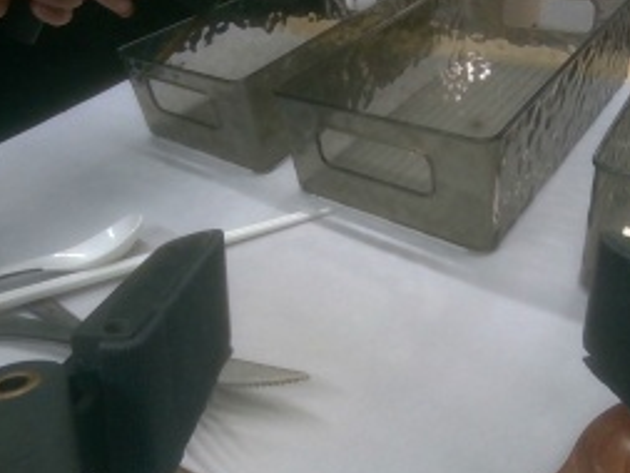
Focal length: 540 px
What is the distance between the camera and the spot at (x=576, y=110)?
0.342m

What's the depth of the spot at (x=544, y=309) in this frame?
0.268m

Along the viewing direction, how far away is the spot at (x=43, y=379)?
0.066m

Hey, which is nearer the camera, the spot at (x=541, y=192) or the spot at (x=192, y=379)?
The spot at (x=192, y=379)

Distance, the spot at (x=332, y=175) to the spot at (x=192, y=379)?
0.278m

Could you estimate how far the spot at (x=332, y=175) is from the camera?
0.352m

